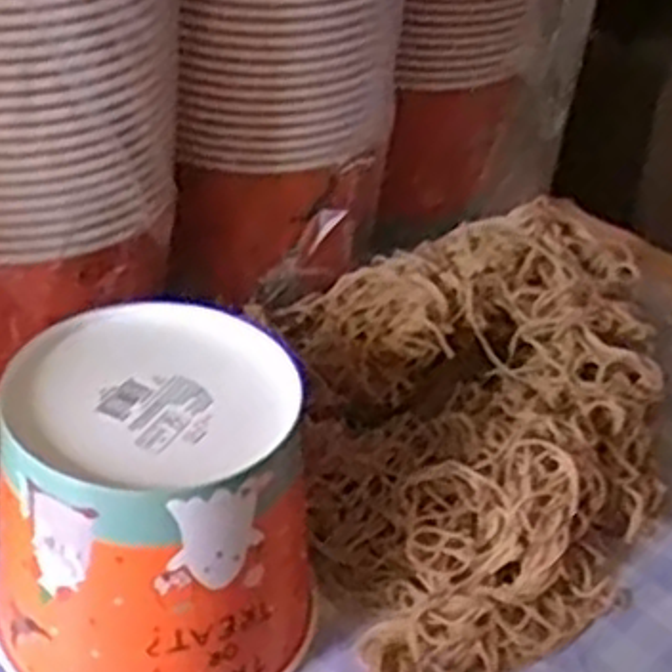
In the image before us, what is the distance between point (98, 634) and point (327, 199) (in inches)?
12.66

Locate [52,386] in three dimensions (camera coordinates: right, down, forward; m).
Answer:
(-0.124, 0.022, 0.496)

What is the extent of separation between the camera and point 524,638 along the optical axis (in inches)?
22.50

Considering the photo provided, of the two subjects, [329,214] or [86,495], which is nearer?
[86,495]

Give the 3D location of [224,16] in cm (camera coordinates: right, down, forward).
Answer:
(-5.9, -16.7, 61.3)

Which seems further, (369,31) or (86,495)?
(369,31)

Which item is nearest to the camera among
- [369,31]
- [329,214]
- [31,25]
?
[31,25]

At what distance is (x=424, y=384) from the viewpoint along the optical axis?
661mm

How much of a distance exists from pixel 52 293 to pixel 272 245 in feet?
0.567

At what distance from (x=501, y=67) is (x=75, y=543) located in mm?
470

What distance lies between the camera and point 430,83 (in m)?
0.827

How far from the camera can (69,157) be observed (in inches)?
21.60

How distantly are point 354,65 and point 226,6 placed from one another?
7.8cm

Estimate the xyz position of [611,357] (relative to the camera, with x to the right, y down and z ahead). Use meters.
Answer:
(0.161, 0.013, 0.690)

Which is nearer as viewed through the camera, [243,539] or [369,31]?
[243,539]

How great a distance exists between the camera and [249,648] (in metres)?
0.515

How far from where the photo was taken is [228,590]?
19.30 inches

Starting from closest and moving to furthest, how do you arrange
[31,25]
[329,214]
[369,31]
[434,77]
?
[31,25] → [369,31] → [329,214] → [434,77]

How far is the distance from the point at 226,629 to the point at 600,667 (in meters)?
0.196

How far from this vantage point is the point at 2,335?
1.993ft

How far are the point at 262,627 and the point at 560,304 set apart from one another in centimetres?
30.7

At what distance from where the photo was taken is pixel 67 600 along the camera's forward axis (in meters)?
0.484

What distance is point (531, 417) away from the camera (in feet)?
2.039
